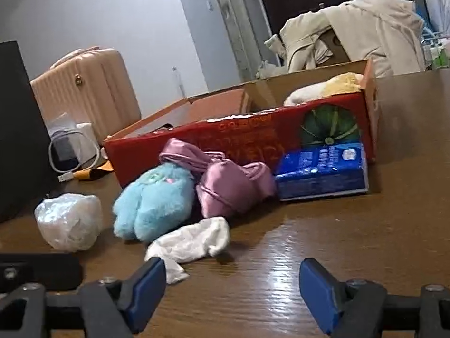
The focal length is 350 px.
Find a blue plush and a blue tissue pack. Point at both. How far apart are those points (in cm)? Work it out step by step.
Blue plush: at (153, 203), depth ~ 29.7 cm
Blue tissue pack: at (330, 169), depth ~ 26.7 cm
Offset in the image plane ~ 14.6 cm
Depth offset = 29.7 - 26.7 = 3.0 cm
Distance = sqrt(offset in the image plane**2 + depth offset**2) = sqrt(14.6**2 + 3.0**2) = 14.9 cm
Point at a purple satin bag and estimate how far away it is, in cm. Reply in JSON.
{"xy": [230, 189], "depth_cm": 28.3}
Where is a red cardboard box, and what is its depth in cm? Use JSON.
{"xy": [272, 131], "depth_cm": 33.0}
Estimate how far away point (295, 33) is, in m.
1.19
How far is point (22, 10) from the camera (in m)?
3.23
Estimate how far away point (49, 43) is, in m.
3.32
